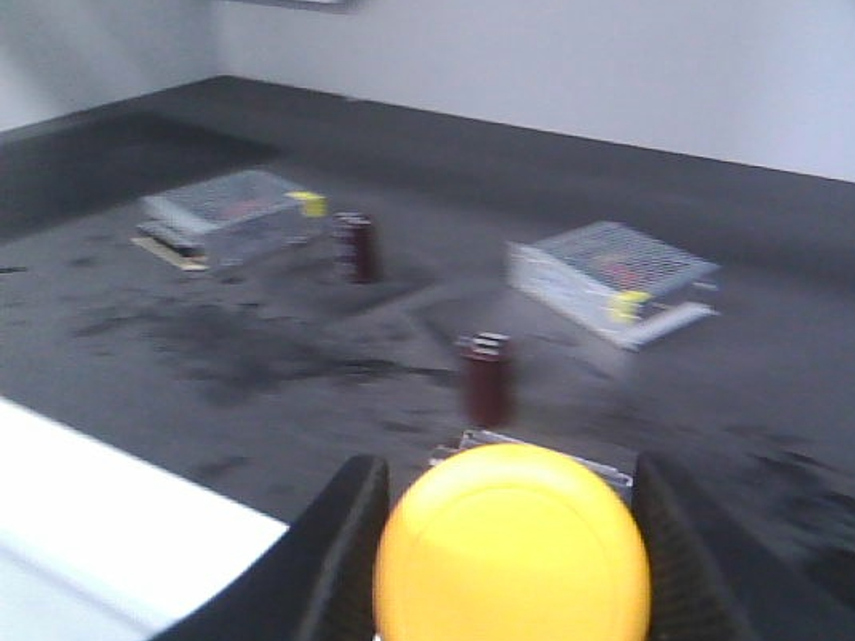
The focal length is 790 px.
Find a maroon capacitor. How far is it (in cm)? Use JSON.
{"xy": [485, 354], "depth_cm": 46.3}
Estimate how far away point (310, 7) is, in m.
1.12
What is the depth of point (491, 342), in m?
0.47
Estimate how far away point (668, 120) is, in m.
0.97
